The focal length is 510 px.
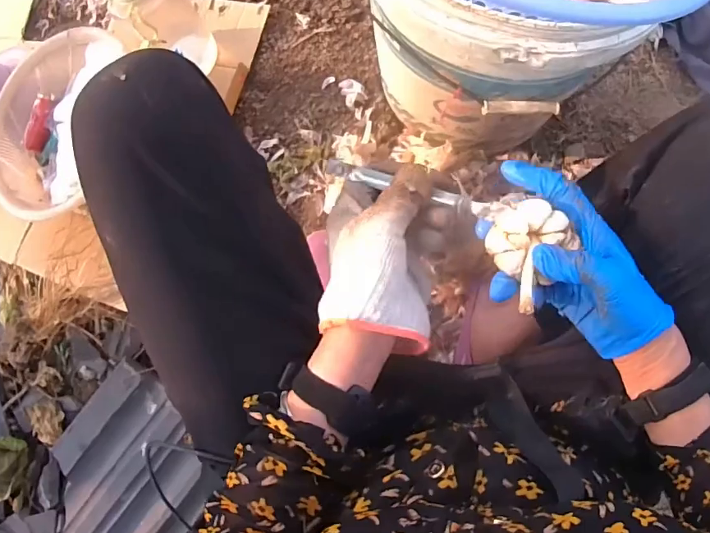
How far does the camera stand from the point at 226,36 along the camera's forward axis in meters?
0.72

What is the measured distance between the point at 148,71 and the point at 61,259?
43.9 cm

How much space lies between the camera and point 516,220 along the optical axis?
329 millimetres

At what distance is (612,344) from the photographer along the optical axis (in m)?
0.32

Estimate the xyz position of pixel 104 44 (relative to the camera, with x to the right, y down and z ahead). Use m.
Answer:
(-0.358, -0.278, 0.580)

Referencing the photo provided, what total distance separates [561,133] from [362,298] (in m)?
0.50

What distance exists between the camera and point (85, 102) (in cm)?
28.8

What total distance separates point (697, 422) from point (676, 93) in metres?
0.61

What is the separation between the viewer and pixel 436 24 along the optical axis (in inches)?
13.64

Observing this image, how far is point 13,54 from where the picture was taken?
25.30 inches

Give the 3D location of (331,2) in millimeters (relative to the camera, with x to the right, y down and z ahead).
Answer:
(-52, -414, 725)

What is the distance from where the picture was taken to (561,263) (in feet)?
0.99

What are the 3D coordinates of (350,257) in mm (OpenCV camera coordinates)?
(-3, -6, 347)

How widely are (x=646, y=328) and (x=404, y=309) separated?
168mm

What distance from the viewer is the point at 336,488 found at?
344mm

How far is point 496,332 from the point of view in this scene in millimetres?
572
